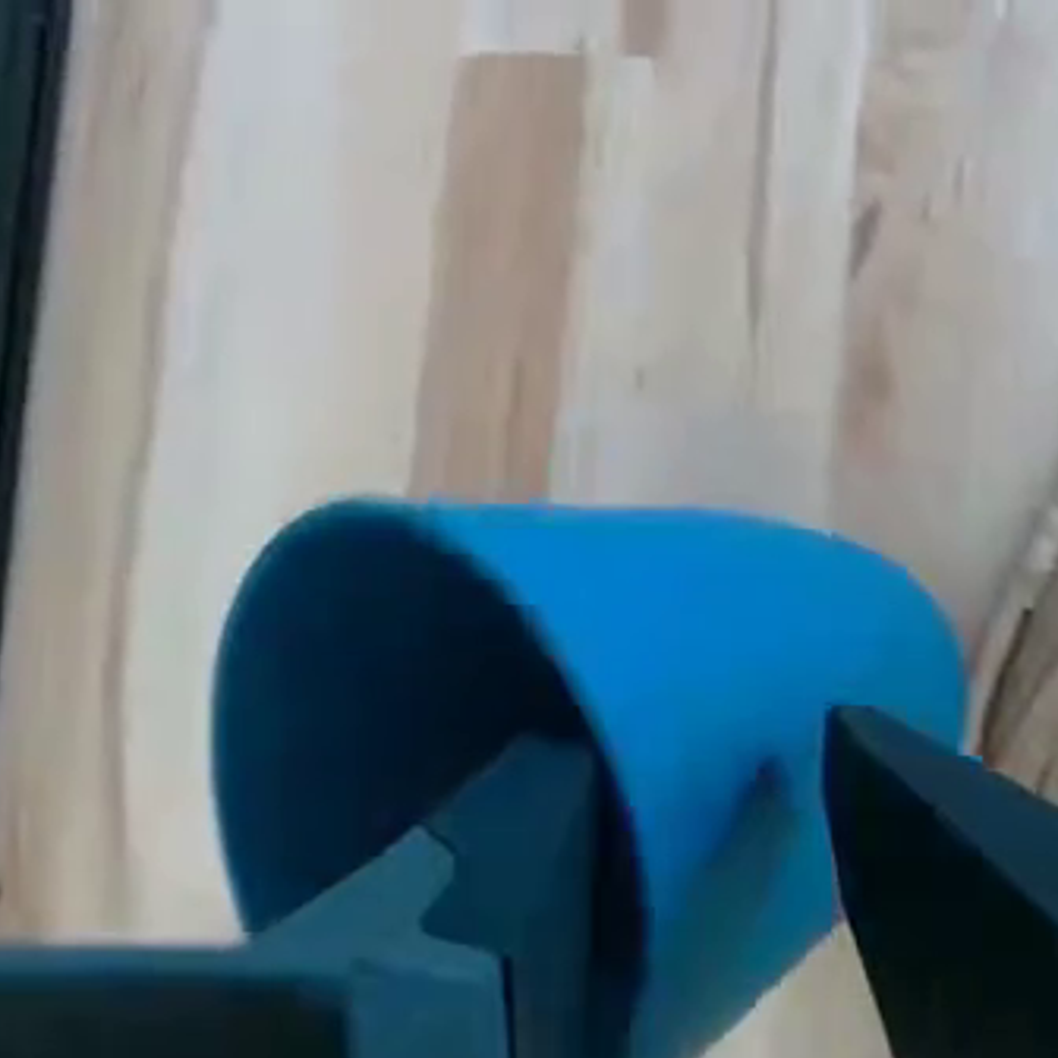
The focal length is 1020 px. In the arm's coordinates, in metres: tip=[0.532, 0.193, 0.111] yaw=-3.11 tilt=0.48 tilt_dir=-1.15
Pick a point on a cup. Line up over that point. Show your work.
Cup: pixel (710, 678)
Where the gripper would land: (731, 753)
Gap right in the image ≈ -0.002 m
Gap up in the image ≈ 0.008 m
Image right, in the arm's axes = (cos(yaw), sin(yaw)) = (cos(-3.11), sin(-3.11)) = (-1.000, -0.032)
Image up, in the arm's axes = (-sin(yaw), cos(yaw)) = (0.032, -1.000)
Move = gap right × image right + gap up × image up = -0.002 × (-1.000, -0.032) + 0.008 × (0.032, -1.000) = (0.002, -0.008) m
Goal = tip + move = (0.532, 0.193) + (0.002, -0.008) = (0.534, 0.185) m
Distance to move = √(0.002² + (-0.008)²) = 0.008 m
Lined up before moving (within 0.02 m)? 0.008 < 0.02, so yes
